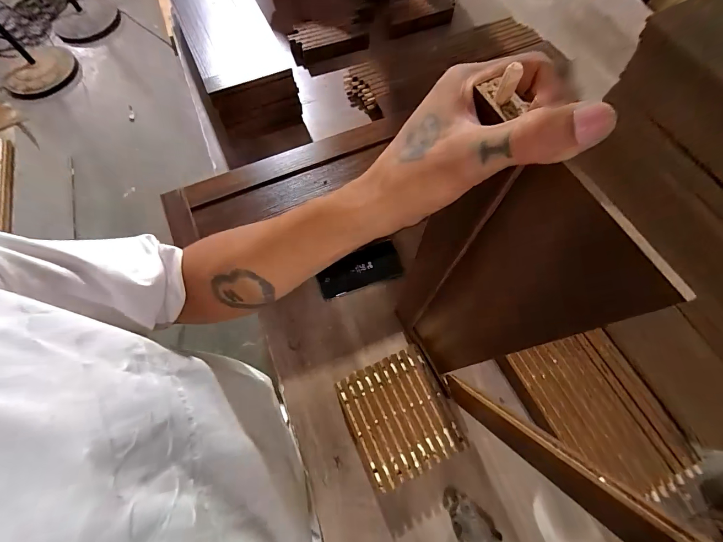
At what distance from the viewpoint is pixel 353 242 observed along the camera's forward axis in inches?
9.50

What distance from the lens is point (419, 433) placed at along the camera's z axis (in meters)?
0.532

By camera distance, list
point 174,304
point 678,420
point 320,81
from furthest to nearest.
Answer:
point 320,81 > point 678,420 > point 174,304

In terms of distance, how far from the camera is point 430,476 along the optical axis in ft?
1.757

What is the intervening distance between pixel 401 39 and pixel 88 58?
7.069ft

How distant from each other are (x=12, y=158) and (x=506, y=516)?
88.37 inches

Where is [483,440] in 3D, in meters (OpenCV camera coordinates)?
(0.201, 0.280, 0.560)

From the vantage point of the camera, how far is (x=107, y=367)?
227mm

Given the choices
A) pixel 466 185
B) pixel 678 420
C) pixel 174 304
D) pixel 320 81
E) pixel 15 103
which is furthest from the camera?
pixel 15 103

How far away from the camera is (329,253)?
257mm

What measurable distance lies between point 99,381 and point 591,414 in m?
0.637

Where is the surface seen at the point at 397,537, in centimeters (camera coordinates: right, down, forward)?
(5.3, 39.8, 50.5)

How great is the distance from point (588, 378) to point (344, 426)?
0.409 meters

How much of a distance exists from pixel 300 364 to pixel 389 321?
0.181 m

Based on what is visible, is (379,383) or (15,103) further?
(15,103)

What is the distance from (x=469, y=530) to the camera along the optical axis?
492mm

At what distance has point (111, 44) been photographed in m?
2.067

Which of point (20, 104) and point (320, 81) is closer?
point (320, 81)

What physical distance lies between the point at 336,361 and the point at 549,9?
1066 millimetres

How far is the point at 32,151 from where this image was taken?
154.7cm

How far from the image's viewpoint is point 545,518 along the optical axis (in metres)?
0.510

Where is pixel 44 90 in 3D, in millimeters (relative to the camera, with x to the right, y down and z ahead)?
(-1788, -1018, 1911)

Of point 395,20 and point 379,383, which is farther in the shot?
point 395,20
